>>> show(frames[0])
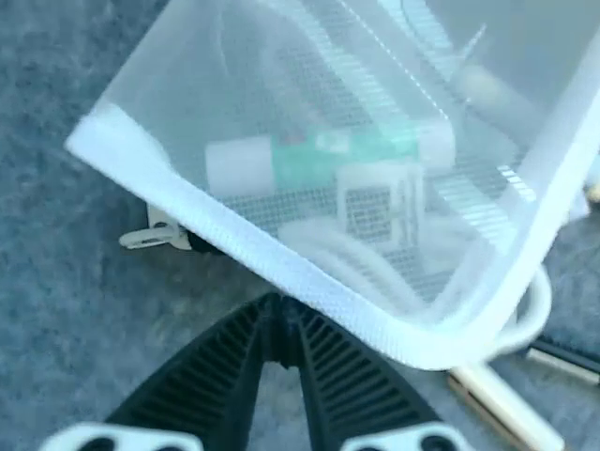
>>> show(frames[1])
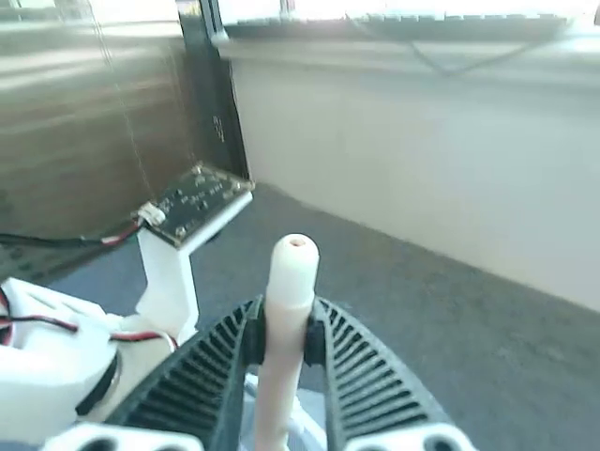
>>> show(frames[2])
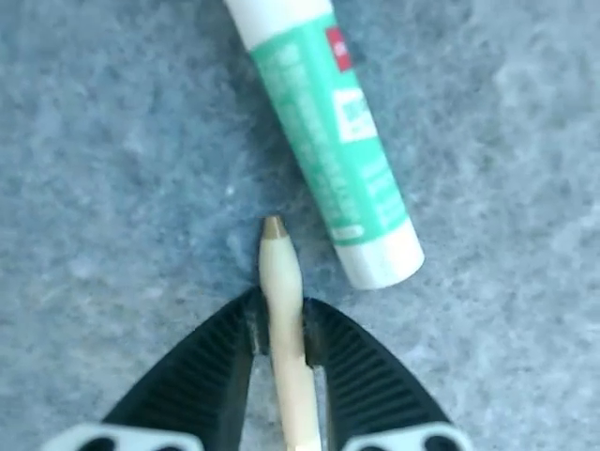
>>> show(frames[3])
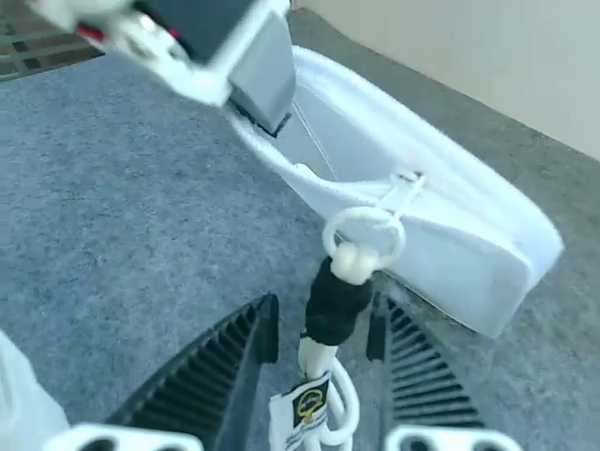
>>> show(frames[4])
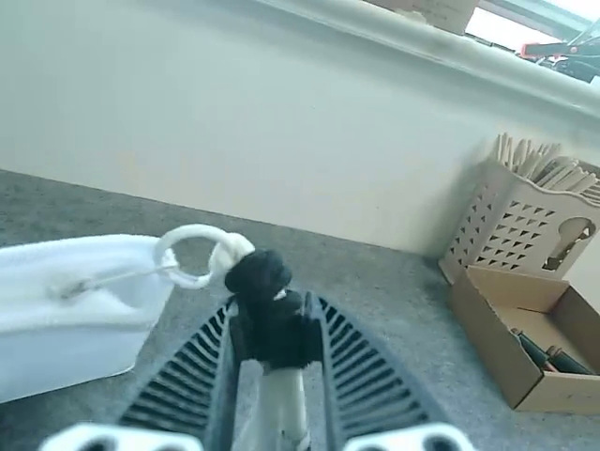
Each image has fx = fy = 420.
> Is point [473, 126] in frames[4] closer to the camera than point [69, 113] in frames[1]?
yes
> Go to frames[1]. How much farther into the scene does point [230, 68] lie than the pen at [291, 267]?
65.4 centimeters
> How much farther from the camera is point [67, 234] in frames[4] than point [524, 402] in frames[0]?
24.0 centimeters
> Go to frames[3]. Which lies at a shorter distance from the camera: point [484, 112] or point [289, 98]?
point [289, 98]
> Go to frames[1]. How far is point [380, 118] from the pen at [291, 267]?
49.9 centimeters
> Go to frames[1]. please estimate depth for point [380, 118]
57.6 centimeters
